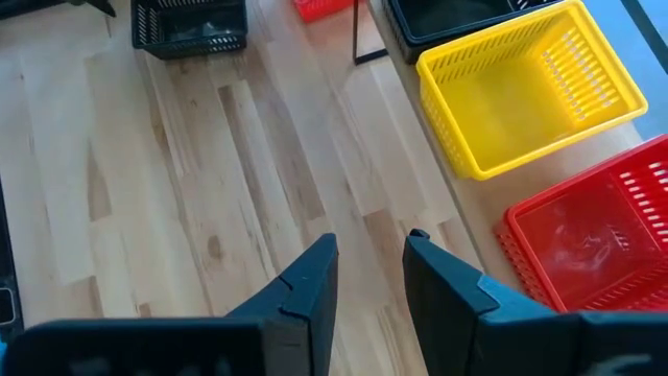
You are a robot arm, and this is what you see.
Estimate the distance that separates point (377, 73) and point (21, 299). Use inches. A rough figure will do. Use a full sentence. The distance of point (377, 73) from point (21, 299) is about 22 inches.
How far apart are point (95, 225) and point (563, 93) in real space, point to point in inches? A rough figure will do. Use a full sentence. The distance separating point (95, 225) and point (563, 93) is roughly 23 inches.
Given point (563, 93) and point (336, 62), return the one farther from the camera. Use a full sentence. Out of point (563, 93) and point (336, 62), the one further from the camera is point (336, 62).
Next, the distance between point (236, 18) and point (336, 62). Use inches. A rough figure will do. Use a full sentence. In the real scene, point (236, 18) and point (336, 62) are separated by 7 inches, point to point.
